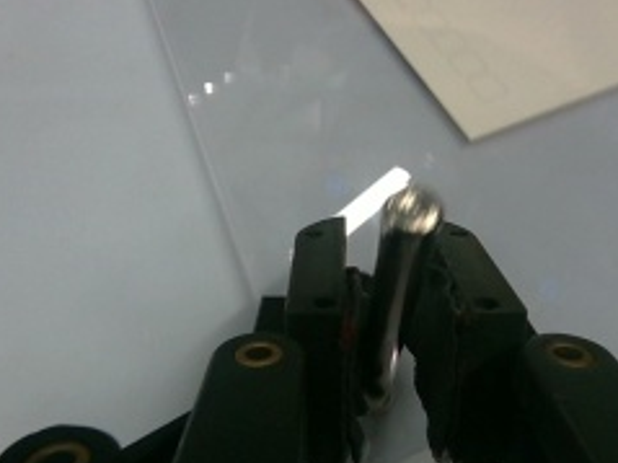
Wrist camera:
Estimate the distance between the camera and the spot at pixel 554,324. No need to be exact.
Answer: 12 cm.
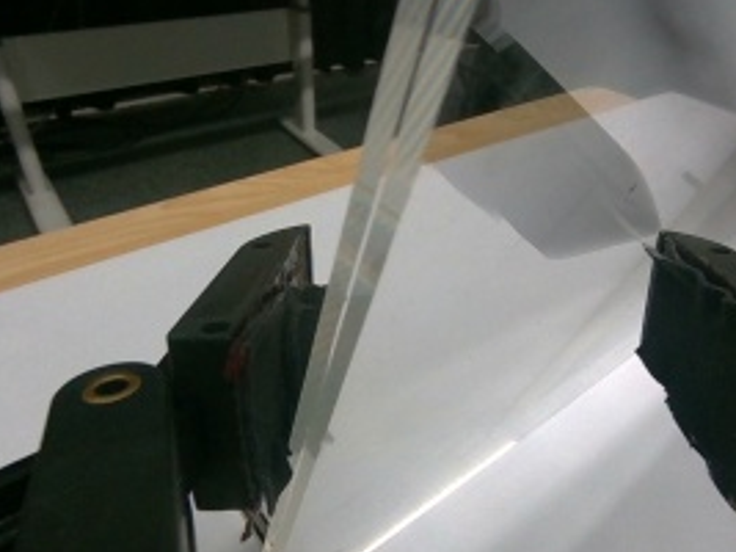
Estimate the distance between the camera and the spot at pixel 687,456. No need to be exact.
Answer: 23 cm.
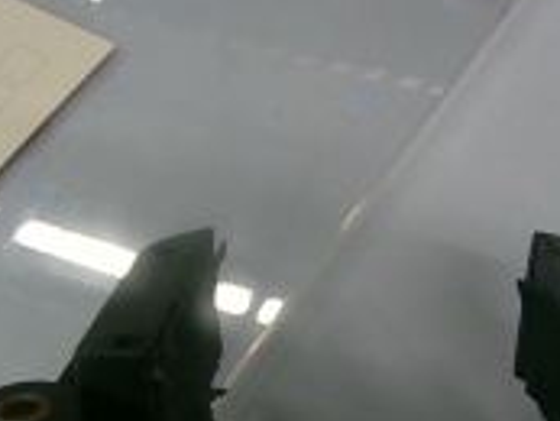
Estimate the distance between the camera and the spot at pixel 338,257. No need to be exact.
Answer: 13 cm.
